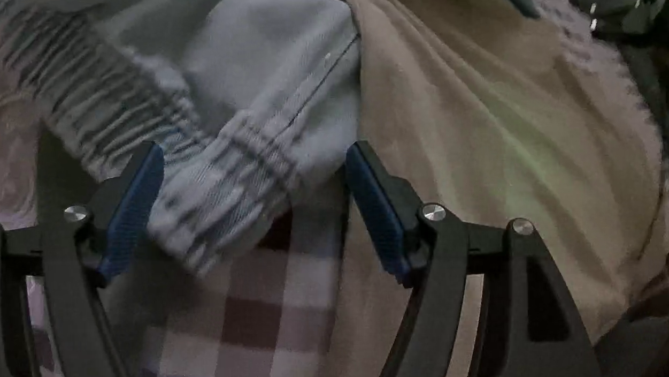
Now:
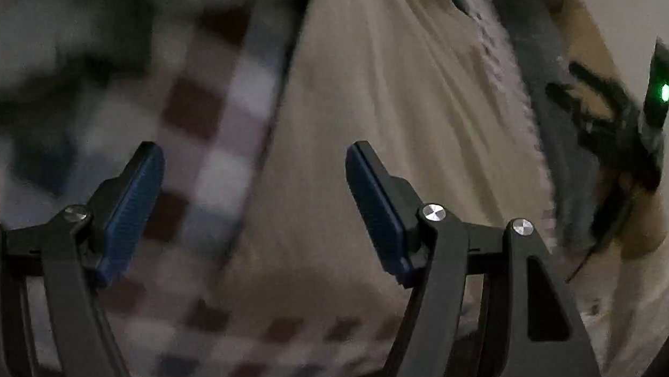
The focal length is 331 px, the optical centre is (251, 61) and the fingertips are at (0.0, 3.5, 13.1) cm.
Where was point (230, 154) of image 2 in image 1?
[295, 351]
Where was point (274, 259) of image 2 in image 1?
out of view
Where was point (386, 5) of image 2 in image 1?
[445, 104]
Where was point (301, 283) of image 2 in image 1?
out of view
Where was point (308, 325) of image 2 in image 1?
out of view
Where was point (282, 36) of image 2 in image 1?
[334, 209]
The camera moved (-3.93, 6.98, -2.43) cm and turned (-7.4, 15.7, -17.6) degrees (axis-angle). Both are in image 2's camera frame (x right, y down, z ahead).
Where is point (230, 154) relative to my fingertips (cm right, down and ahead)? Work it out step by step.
In image 1: (295, 351)
Lens distortion: too large to triangulate
Estimated depth ≈ 14.3 cm
Right of the camera = (x - centre x) × depth / focal length = (230 - 251) × 14.3 / 331 = -0.9 cm
Down from the camera = (y - centre y) × depth / focal length = (154 - 61) × 14.3 / 331 = 4.0 cm
From the fingertips = (right, down, depth) - fingertips = (-0.9, 4.0, 14.3) - (0.0, 3.5, 13.1) = (-0.9, 0.5, 1.2) cm
Between the fingers? maybe
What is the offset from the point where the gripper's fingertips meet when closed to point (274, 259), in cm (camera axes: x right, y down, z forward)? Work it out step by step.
In image 1: out of view, so can't triangulate
Estimated depth ≈ 13.4 cm
Right of the camera ≈ 1.1 cm
Down from the camera ≈ 9.2 cm
From the fingertips = (right, down, depth) - fingertips = (1.1, 9.2, 13.4) - (0.0, 3.5, 13.1) = (1.1, 5.7, 0.3) cm
Between the fingers? no
